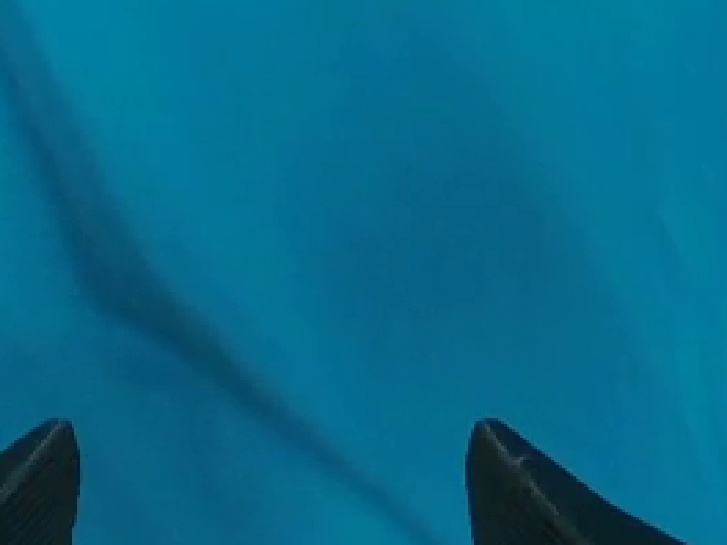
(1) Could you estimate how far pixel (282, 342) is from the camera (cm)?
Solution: 24.2 cm
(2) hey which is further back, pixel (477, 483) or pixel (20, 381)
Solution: pixel (20, 381)
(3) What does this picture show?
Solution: A close-up of blue cloth with soft folds fills the view, with two dark gripper fingers at the bottom edge.
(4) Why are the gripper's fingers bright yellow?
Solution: They aren't yellow; they're dark, nearly black.
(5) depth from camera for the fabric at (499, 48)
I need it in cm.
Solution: 22.5 cm
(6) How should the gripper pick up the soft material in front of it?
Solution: Pinch a raised fold between the fingers and lift gently so it doesn't slip or snag.
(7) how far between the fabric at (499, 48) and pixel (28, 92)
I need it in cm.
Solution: 10.3 cm
